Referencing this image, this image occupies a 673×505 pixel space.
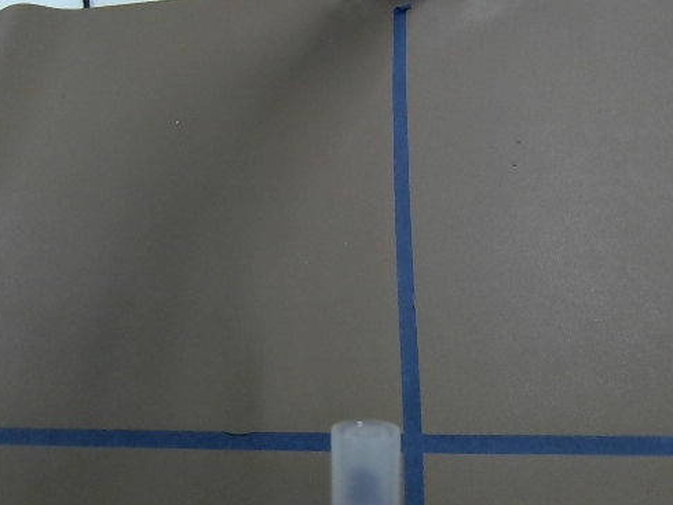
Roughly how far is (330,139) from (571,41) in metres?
0.195

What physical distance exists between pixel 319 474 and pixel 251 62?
333 millimetres

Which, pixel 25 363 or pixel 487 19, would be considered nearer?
pixel 25 363

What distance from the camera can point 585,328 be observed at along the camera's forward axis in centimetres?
36.0

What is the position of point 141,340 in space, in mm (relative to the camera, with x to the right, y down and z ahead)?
(-121, 55, 388)

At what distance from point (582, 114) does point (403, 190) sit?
0.135 m

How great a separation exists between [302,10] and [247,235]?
0.230m

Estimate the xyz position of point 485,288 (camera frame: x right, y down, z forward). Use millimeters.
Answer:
(88, 21, 381)

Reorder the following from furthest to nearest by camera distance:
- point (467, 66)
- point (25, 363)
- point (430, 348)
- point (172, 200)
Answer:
point (467, 66)
point (172, 200)
point (25, 363)
point (430, 348)

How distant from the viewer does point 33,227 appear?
44.8 cm

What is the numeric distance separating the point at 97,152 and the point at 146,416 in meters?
0.223

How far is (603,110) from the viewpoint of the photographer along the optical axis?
444 millimetres

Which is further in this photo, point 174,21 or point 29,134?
point 174,21

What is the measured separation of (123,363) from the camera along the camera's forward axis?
0.381 metres

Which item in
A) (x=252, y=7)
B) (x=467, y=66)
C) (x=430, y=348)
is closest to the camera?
(x=430, y=348)

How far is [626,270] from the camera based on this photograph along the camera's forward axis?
0.376 m

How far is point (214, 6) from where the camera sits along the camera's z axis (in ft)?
1.845

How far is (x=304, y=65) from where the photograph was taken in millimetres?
506

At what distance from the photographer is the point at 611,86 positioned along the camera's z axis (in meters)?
0.456

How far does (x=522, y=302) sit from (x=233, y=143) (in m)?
0.235

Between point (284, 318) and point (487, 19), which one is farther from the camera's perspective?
point (487, 19)

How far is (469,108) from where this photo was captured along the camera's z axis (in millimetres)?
460

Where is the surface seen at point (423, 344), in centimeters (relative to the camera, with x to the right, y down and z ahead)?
(5.0, 5.3, 36.5)
